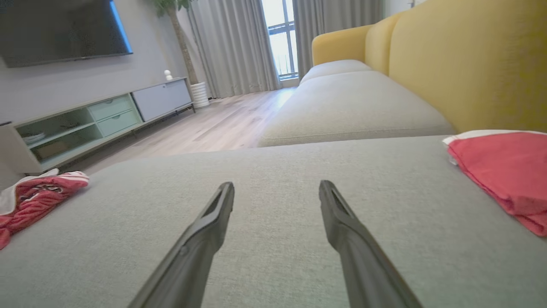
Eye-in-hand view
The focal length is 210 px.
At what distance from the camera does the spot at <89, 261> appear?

10.0 inches.

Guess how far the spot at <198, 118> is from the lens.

107.9 inches.

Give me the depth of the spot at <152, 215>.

12.0 inches.

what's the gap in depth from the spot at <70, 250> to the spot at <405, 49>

28.8 inches.

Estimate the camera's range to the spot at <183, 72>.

131.5 inches.

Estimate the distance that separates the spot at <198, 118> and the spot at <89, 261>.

107.1 inches.

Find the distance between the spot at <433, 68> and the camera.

27.3 inches.

